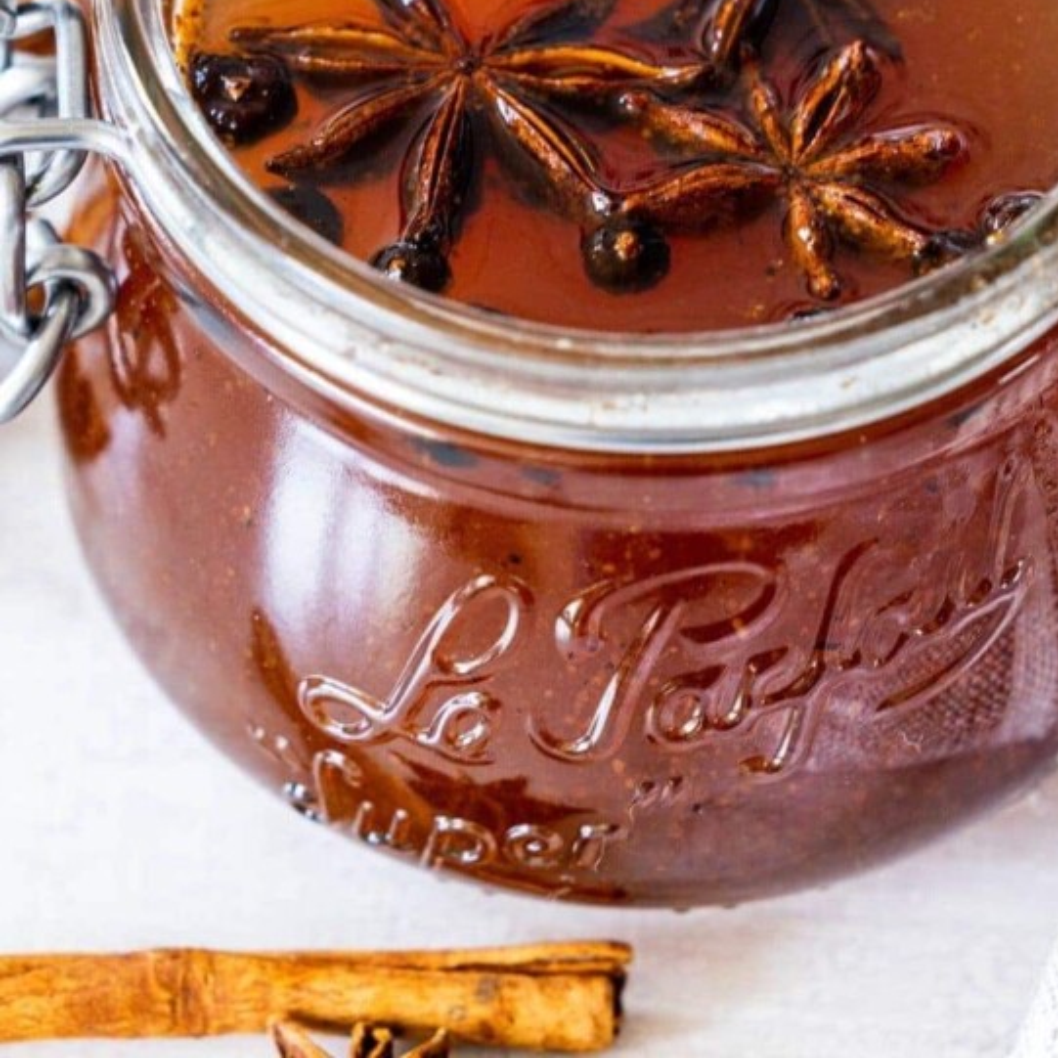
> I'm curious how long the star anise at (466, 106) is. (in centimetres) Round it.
4 centimetres or so.
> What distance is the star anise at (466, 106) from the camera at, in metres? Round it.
Close to 0.30 metres.
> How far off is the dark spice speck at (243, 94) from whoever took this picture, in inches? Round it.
It's 12 inches away.
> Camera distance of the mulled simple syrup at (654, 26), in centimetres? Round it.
31 centimetres from the camera.
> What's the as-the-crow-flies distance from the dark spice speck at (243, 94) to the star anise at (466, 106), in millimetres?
About 18 millimetres apart.
